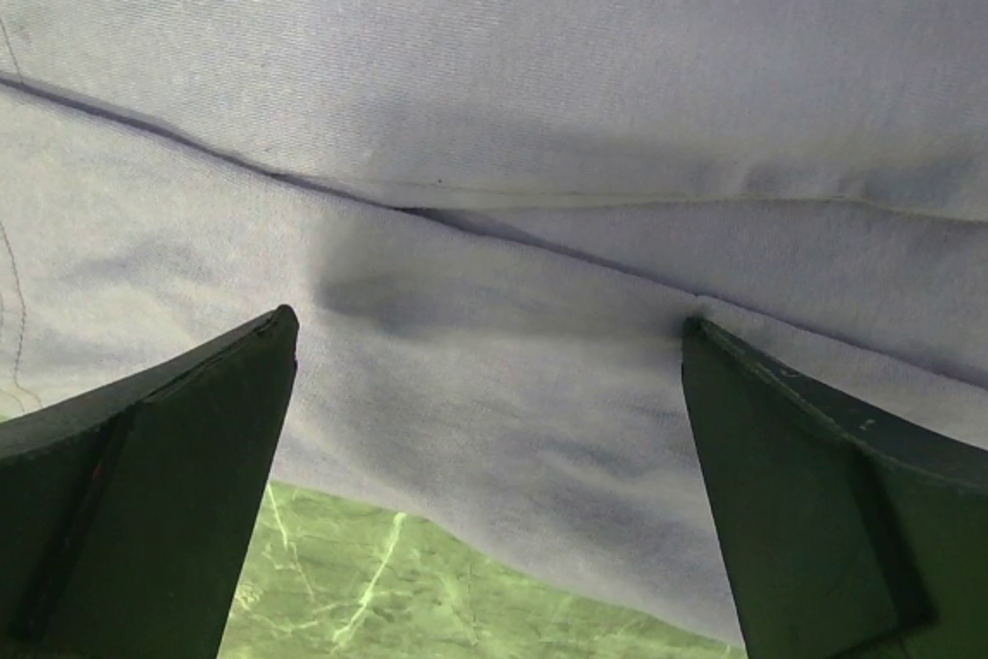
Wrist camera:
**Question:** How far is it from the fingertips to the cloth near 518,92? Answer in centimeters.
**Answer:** 5.2

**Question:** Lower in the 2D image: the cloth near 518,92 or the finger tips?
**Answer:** the finger tips

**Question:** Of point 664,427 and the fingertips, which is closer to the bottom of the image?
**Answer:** point 664,427

